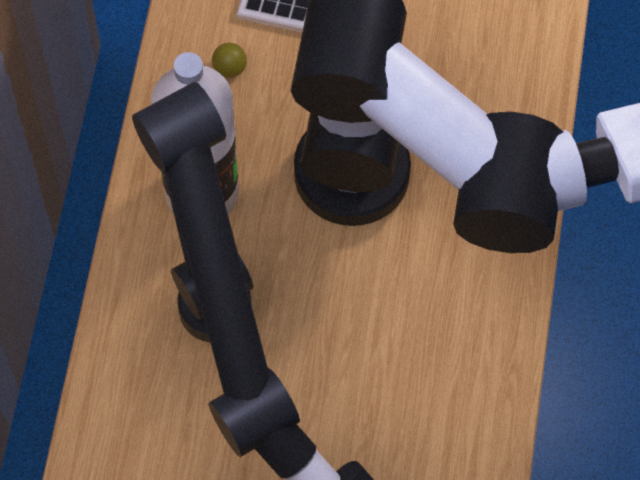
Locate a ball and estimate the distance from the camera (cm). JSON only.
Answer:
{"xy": [229, 60], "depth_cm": 235.5}

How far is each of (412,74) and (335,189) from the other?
0.969ft

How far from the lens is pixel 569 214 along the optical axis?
10.598ft

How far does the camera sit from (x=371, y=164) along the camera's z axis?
217.6 centimetres

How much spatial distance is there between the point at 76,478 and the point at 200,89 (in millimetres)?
527

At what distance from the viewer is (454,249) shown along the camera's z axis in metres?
2.30

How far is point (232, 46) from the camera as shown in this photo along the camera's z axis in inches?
93.00

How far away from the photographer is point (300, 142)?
2.32 metres

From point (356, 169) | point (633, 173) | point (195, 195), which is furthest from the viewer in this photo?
point (356, 169)

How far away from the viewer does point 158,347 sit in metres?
2.25

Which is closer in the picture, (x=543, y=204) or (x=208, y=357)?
(x=543, y=204)

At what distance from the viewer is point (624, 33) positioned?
336.8 cm

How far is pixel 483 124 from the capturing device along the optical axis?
2.03 m

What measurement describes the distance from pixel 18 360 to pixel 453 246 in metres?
0.99

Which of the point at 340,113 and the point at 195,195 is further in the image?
the point at 340,113

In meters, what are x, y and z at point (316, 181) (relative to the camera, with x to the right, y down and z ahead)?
(-0.004, -0.067, 2.241)

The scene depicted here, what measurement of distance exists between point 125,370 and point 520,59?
619 millimetres

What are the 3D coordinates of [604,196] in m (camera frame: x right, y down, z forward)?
(0.470, -0.072, 3.244)
